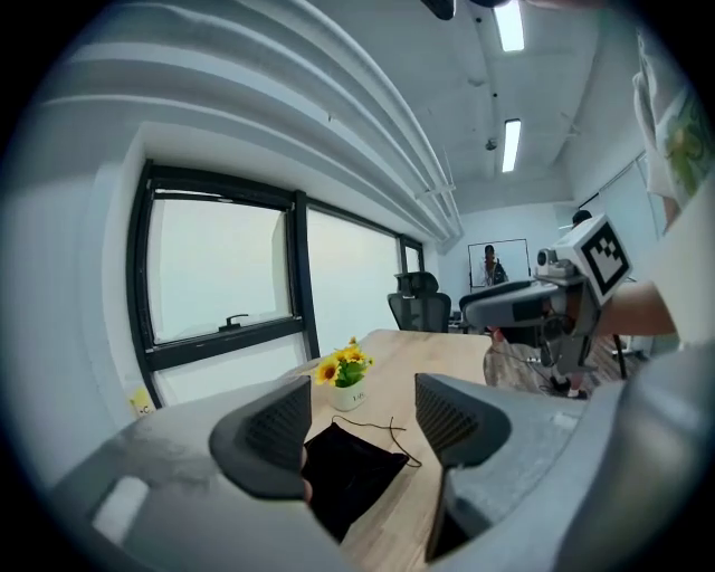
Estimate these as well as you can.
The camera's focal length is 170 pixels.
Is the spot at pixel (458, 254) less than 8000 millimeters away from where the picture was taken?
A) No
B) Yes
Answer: B)
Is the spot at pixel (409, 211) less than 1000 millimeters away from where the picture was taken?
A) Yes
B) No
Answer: B)
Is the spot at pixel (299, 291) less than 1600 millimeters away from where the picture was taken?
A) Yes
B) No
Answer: A)
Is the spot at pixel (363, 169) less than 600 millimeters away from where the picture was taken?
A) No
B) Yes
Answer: A)
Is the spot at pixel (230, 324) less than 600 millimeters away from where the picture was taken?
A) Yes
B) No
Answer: B)
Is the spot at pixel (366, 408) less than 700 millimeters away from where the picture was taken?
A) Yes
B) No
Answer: A)
